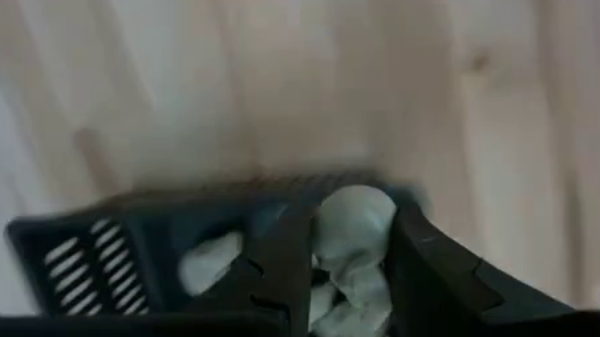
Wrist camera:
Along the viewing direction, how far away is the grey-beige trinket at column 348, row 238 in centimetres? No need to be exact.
10

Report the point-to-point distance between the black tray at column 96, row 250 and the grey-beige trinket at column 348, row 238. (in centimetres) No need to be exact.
14

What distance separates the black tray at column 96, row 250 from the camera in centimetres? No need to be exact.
20

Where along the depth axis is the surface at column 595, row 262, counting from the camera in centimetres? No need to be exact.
19

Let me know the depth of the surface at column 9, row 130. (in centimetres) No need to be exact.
22

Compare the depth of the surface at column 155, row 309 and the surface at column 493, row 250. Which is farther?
surface at column 155, row 309

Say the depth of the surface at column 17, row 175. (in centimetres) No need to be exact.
23

